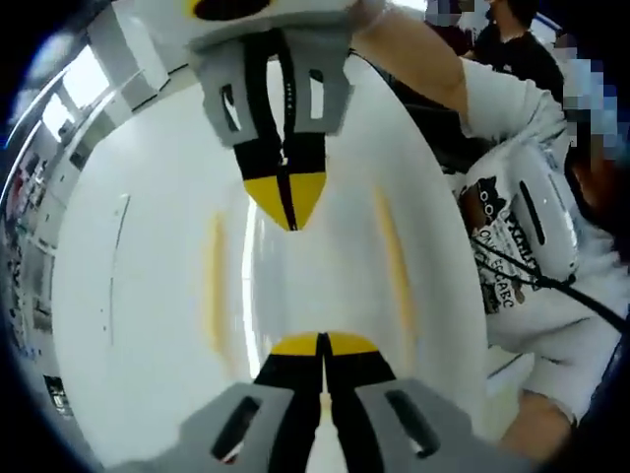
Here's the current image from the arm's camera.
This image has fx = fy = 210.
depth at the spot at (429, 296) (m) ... 0.21
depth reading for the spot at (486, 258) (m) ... 0.23
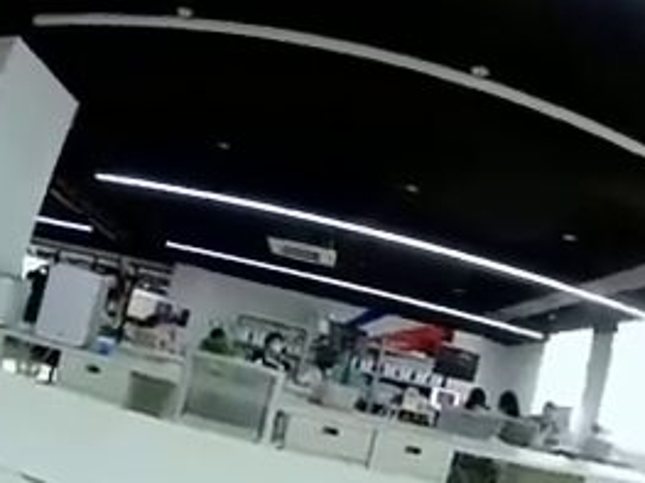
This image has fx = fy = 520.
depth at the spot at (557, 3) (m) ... 2.06
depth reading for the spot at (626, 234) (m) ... 3.87
